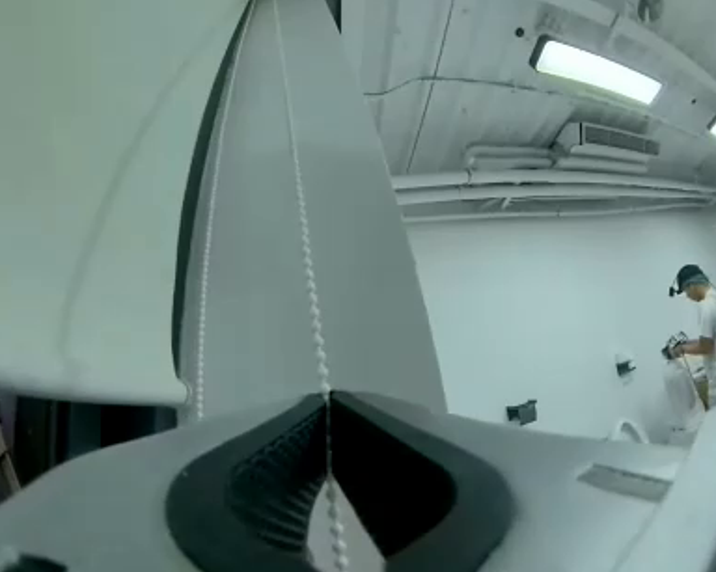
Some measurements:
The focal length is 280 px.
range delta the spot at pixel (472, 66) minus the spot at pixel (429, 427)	1.26 metres
